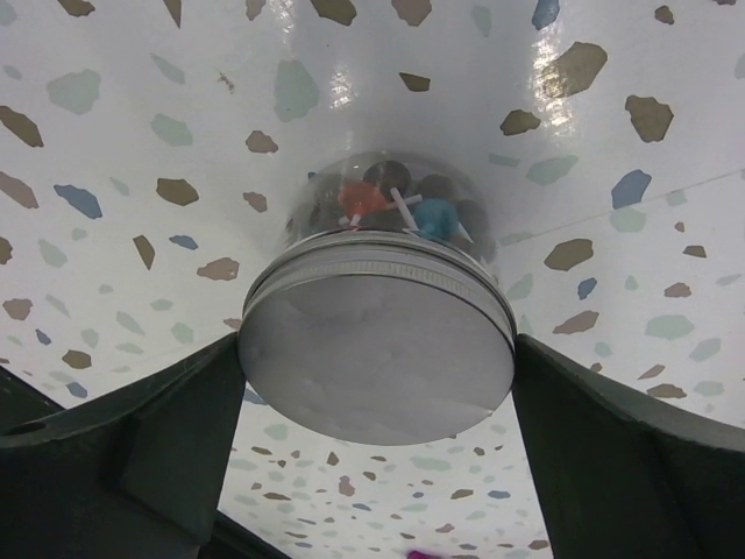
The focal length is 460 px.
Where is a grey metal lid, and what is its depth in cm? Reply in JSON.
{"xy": [376, 338], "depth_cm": 12.5}
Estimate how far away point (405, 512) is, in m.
0.350
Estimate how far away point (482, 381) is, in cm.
13.4
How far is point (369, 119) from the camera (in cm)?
15.2
